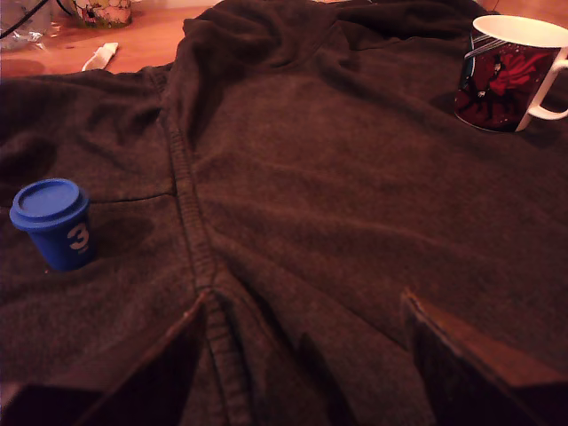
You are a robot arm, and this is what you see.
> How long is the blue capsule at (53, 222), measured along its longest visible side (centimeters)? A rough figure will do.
Approx. 5 centimeters
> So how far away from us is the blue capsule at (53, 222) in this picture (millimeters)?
Approx. 196 millimeters
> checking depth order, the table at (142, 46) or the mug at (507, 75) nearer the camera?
The mug
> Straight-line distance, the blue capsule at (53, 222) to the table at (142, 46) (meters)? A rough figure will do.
Approx. 0.36 meters
